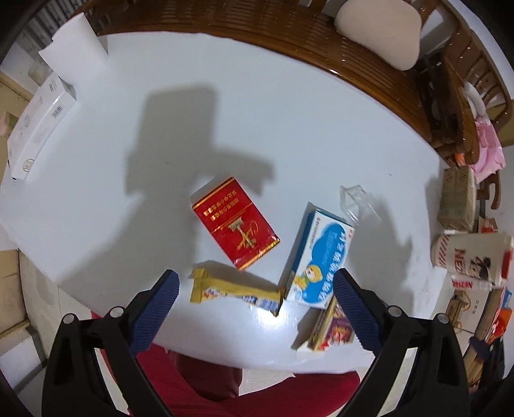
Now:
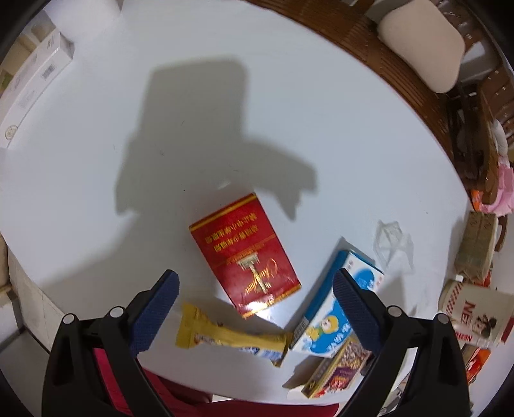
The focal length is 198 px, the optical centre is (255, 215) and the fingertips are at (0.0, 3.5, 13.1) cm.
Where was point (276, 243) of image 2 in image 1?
[254, 209]
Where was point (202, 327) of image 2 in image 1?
[210, 283]
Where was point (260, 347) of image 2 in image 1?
[257, 296]
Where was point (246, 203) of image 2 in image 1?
[228, 184]
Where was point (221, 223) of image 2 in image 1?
[213, 200]
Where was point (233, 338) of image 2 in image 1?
[234, 288]
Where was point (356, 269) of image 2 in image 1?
[324, 224]
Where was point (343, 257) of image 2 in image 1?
[312, 216]
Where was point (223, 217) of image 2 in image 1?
[214, 195]
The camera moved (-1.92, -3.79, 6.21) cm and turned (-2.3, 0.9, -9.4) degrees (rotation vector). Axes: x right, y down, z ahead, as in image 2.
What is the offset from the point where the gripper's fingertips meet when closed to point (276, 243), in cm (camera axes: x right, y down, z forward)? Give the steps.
Same point in image 1: (254, 209)
Lens distortion: small
Without the rotation = (254, 209) rotated by (2.3, -0.9, 9.4) degrees = (253, 201)
Parallax in y = 201 - 243 = -42 px
Pixels from centre = 201 - 215 = -14 px
Depth = (focal length * move down - pixels from centre * move ahead) / parallax = (198 * (-3.79) - (-14) * 6.21) / (-42) = (-750.42 - (-86.94)) / (-42) = -663.48 / (-42) = 15.8 cm
Right of the camera = (x - centre x) * depth / focal length = (276 - 255) * 15.8 / 198 = 1.7 cm
Down from the camera = (y - centre y) * depth / focal length = (243 - 215) * 15.8 / 198 = 2.2 cm
Offset = (right, down, depth) - fingertips = (1.7, 2.2, 15.8) - (0.0, 3.5, 13.1) = (1.7, -1.3, 2.7) cm
Between the fingers? no
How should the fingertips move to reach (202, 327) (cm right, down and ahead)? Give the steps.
Same point in image 1: (210, 283)
Lens distortion: too large to triangulate
Estimated depth: about 14.3 cm
Right of the camera: about -4.5 cm
Down from the camera: about 9.4 cm
Offset = (right, down, depth) - fingertips = (-4.5, 9.4, 14.3) - (0.0, 3.5, 13.1) = (-4.5, 5.9, 1.2) cm
Between the fingers? no
